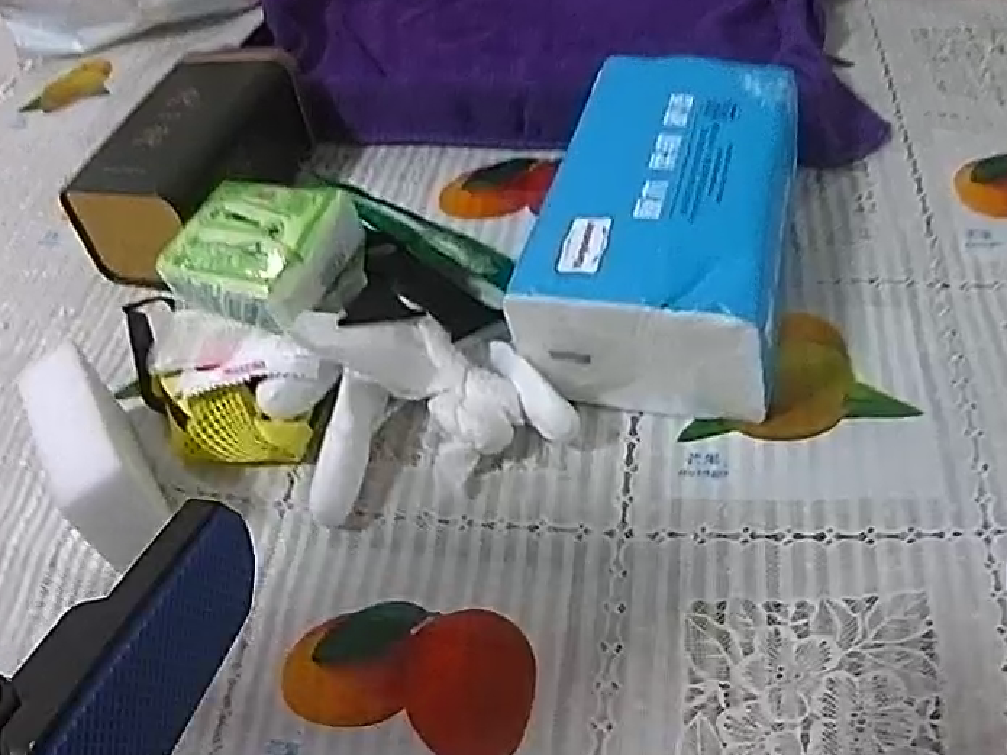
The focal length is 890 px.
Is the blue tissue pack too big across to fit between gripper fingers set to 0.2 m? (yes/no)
no
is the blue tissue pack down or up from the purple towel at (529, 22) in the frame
down
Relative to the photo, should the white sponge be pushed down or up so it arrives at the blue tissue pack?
up
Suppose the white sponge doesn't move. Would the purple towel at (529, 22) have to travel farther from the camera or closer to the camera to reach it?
closer
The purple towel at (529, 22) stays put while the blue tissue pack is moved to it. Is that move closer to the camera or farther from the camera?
farther
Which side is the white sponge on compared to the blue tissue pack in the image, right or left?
left
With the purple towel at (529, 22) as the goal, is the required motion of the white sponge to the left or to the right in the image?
right
